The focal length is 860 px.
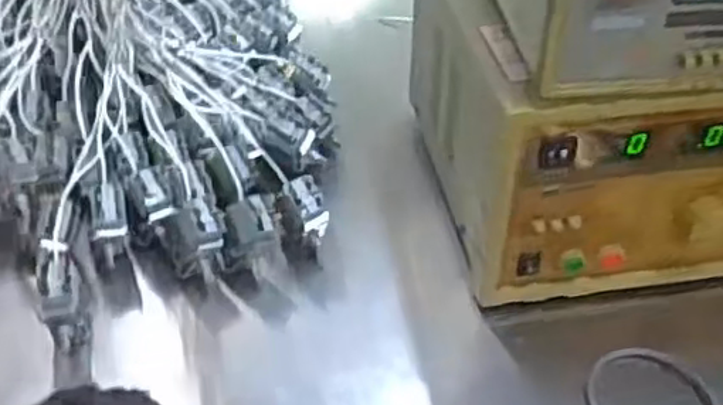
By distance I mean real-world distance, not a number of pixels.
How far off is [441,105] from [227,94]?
0.186 m

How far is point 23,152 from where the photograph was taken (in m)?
0.641

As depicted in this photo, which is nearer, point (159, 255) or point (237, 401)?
point (237, 401)

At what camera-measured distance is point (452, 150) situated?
0.666m

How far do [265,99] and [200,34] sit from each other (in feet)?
0.388

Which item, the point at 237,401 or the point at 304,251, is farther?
the point at 304,251

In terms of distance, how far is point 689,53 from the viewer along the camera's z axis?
1.598 feet

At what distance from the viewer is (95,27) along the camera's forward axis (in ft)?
2.499

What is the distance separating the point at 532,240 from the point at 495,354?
0.282ft

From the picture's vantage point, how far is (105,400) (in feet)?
1.711

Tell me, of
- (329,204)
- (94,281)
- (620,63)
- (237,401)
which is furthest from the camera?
(329,204)

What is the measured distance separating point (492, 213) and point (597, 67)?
130 millimetres

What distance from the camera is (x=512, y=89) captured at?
52.3cm

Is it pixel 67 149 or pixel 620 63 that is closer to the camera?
pixel 620 63

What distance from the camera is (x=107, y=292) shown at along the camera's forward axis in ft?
2.070

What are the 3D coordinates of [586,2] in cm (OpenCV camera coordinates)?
(12.1, -10.8, 45.7)

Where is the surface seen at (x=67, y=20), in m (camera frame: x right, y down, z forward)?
(-0.269, -0.167, 0.773)

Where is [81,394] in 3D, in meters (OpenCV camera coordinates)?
(-0.171, 0.117, 0.527)

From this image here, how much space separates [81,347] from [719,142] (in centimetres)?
45.1

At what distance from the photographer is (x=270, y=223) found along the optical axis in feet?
2.028

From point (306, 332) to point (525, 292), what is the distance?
16.0 centimetres

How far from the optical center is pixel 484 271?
61.4 cm

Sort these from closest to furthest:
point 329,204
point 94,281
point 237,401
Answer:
point 237,401 → point 94,281 → point 329,204
